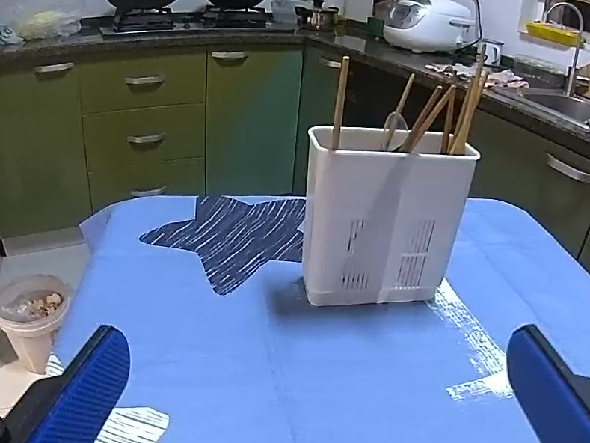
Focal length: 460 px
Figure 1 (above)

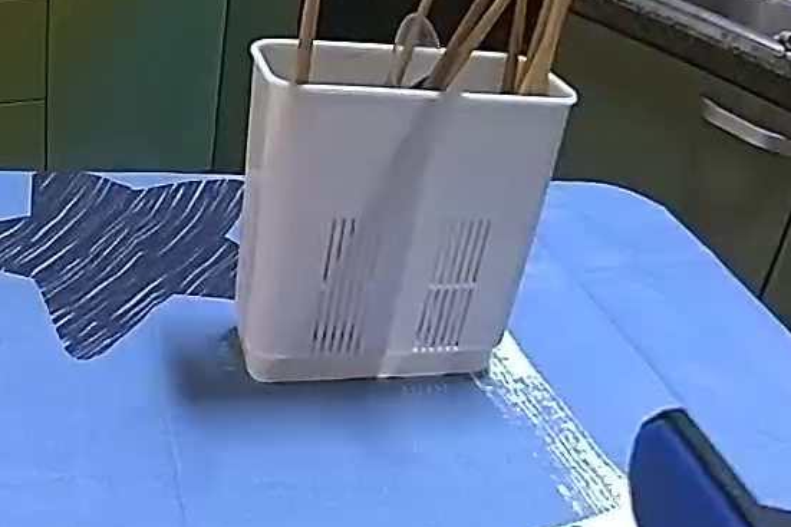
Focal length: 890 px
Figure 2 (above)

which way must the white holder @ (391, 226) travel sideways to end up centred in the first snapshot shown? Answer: left
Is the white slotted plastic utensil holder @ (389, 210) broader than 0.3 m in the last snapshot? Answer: no
